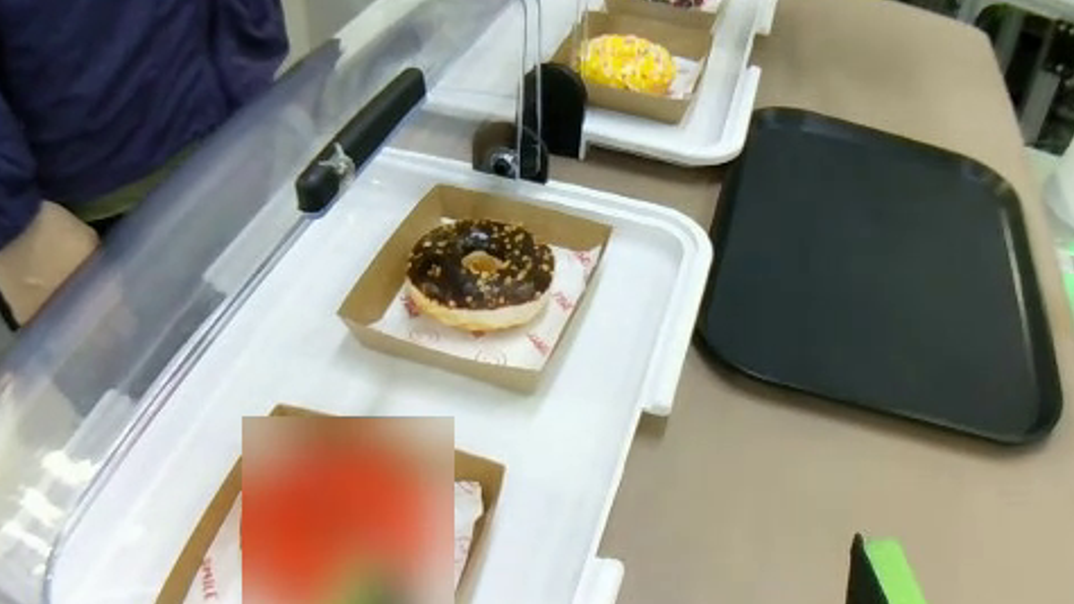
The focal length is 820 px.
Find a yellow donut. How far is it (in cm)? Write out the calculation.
Pixel: (631, 62)
Endpoints: (585, 54), (673, 71)
Size in pixels = √((673 − 585)² + (71 − 54)²) = 90 px
Actual size ≈ 8.1 cm
Distance from the camera = focal length × actual size / size in pixels = 820 × 8.1 / 90 = 73.8 cm
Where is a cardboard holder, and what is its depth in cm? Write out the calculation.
Pixel: (374, 292)
Endpoints: (379, 255), (581, 313)
Size in pixels = √((581 − 379)² + (313 − 255)²) = 210 px
Actual size ≈ 13.5 cm
Distance from the camera = focal length × actual size / size in pixels = 820 × 13.5 / 210 = 52.7 cm
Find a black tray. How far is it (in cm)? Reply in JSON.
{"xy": [871, 286], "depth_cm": 56.7}
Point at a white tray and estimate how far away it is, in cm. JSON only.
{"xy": [559, 439], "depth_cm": 45.5}
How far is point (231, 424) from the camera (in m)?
0.44
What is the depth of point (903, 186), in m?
0.66
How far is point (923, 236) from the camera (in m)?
0.62
